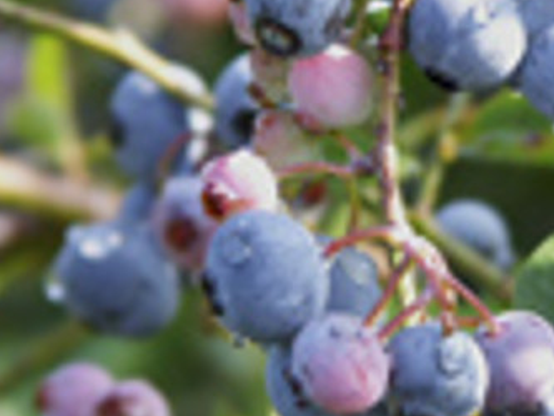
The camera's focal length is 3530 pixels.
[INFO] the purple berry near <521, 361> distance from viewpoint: 39 centimetres
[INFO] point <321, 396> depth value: 38 centimetres
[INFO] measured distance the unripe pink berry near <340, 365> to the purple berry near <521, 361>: 2 centimetres
